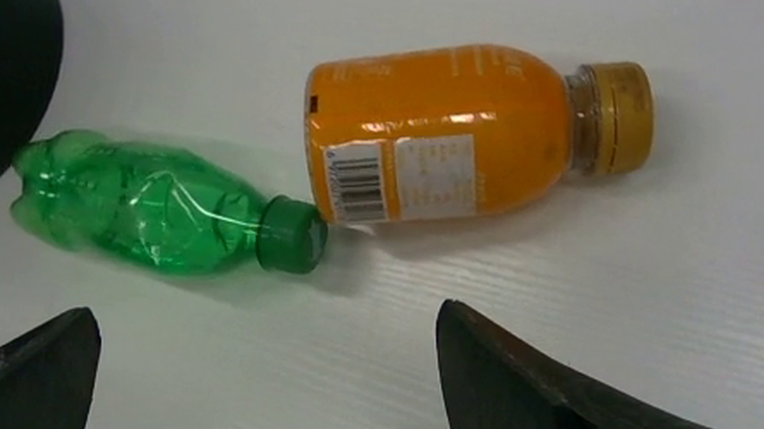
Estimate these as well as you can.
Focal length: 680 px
Input: Reading the photo as a north-up map, which of the orange bottle at x=448, y=132 or the green bottle at x=155, y=206 would you reach first when walking in from its southern edge? Format: JSON
Output: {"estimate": "the green bottle"}
Input: To stack the orange bottle at x=448, y=132 on top of the green bottle at x=155, y=206, which way across the picture must the orange bottle at x=448, y=132 be moved, left or right? Format: JSON
Output: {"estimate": "left"}
Input: To reach the green bottle at x=155, y=206 starting at the orange bottle at x=448, y=132, which would be the wrong way to move in the image, left or right? Format: JSON
Output: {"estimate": "right"}
